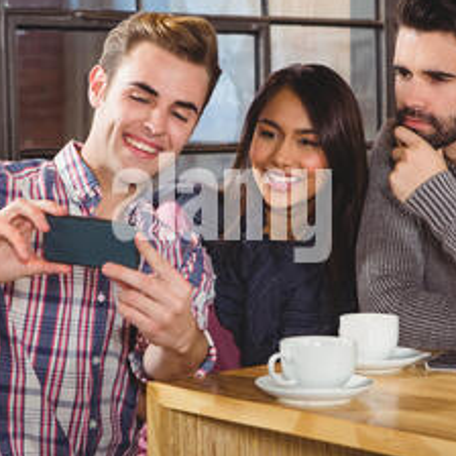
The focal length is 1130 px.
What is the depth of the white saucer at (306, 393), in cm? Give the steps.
Edges: (255, 386), (371, 386)
Physical span ≈ 13.0 cm
Span in pixels = 371 - 255 = 116 px
Distance from the camera = focal length × physical span / span in pixels = 1130 × 13.0 / 116 = 126.6 cm
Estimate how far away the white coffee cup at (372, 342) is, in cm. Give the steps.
Edges: (338, 333), (399, 333)
Physical span ≈ 8.1 cm
Span in pixels = 399 - 338 = 61 px
Distance from the camera = focal length × physical span / span in pixels = 1130 × 8.1 / 61 = 150.0 cm
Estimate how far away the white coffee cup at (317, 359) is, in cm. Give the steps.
Edges: (267, 361), (356, 361)
Physical span ≈ 10.1 cm
Span in pixels = 356 - 267 = 89 px
Distance from the camera = focal length × physical span / span in pixels = 1130 × 10.1 / 89 = 128.2 cm
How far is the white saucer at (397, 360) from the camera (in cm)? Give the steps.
Edges: (356, 370), (430, 354)
Physical span ≈ 9.8 cm
Span in pixels = √((430 - 356)² + (370 - 354)²) = 76 px
Distance from the camera = focal length × physical span / span in pixels = 1130 × 9.8 / 76 = 145.7 cm
